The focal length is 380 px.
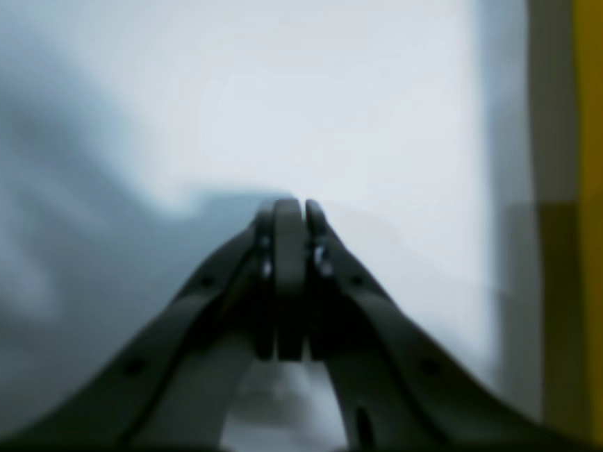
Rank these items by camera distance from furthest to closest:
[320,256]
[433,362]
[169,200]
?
[169,200]
[320,256]
[433,362]

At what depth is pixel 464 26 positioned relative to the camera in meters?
0.117

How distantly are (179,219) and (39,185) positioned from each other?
2.10 inches

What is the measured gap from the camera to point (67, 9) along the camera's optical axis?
0.115 m

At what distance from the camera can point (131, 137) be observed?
12.3cm

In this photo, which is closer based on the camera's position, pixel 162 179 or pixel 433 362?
pixel 433 362

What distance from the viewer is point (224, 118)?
4.84 inches

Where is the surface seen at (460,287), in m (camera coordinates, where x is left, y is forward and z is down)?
(-0.055, 0.133, 0.021)

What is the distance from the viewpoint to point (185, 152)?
0.124 m

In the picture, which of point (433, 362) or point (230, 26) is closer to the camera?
point (433, 362)

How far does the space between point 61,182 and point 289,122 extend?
8.3 cm

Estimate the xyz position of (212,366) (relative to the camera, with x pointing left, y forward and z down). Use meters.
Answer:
(0.018, 0.076, 0.029)

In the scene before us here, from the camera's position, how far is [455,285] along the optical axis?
13.3 cm

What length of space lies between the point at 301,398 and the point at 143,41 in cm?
12.9

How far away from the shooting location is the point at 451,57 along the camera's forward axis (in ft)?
0.390

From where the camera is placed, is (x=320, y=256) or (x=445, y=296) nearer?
(x=320, y=256)

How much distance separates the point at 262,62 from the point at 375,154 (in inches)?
1.83

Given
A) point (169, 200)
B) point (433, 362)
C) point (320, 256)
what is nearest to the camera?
point (433, 362)

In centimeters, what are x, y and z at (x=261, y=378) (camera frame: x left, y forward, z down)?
(1.4, 13.0, 5.3)

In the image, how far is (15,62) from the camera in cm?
12.2

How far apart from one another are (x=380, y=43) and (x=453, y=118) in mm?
33

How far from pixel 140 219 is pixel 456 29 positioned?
0.388ft

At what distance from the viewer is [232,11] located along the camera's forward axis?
0.382 ft
